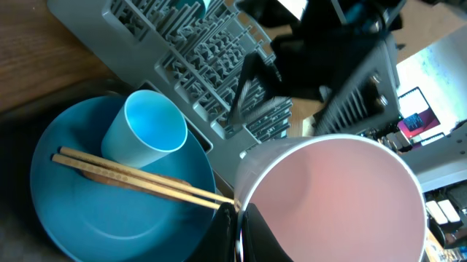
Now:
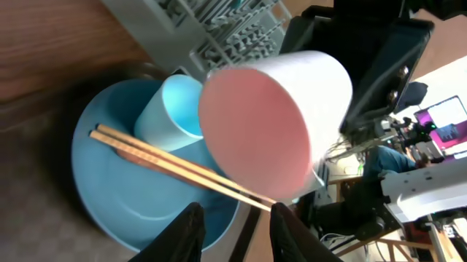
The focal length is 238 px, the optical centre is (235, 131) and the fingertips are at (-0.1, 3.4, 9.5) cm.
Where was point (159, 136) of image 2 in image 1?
[127, 154]
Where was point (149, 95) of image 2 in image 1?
[114, 113]
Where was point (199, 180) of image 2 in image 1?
[173, 194]
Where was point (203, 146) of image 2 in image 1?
[176, 159]
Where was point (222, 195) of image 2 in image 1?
[198, 206]
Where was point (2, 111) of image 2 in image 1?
out of view
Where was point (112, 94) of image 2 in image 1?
[73, 114]
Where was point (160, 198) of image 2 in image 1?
[134, 216]
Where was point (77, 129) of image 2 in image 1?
[36, 154]
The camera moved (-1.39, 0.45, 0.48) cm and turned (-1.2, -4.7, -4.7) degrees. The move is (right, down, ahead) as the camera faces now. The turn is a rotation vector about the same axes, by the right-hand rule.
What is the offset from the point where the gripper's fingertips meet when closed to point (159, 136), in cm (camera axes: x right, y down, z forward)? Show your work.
Match in image 1: (127, 154)
Lens distortion: small, but the parallax is too slight for a reliable depth
Depth by eye ≈ 25.4 cm
Right of the camera = (x - centre x) × depth / focal length = (159 - 235) × 25.4 / 238 = -8.1 cm
Down from the camera = (y - centre y) × depth / focal length = (136 - 131) × 25.4 / 238 = 0.5 cm
From the fingertips = (right, down, depth) - fingertips = (-8.1, 0.5, 25.4) - (-0.1, 3.4, 9.5) = (-8.0, -2.9, 15.9) cm
Is that point where the fingertips would close? no
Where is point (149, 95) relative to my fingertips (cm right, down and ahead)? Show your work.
Match in image 1: (114, 113)
Lens distortion: small
Corrected for the turn = (114, 113) rotated by (1.2, 4.7, 4.7) degrees = (139, 100)
Shift in x = 139 - 149 = -10 px
Pixels from centre = 139 - 235 = -96 px
Depth = (focal length × move right - pixels from centre × move ahead) / shift = (238 × (-1.39) - (-96) × 0.48) / (-10) = (-330.82 - (-46.08)) / (-10) = -284.74 / (-10) = 28.5 cm
Right of the camera = (x - centre x) × depth / focal length = (149 - 235) × 28.5 / 238 = -10.3 cm
Down from the camera = (y - centre y) × depth / focal length = (95 - 131) × 28.5 / 238 = -4.3 cm
From the fingertips = (right, down, depth) - fingertips = (-10.3, -4.3, 28.5) - (-0.1, 3.4, 9.5) = (-10.2, -7.7, 19.0) cm
Is that point where the fingertips would close? no
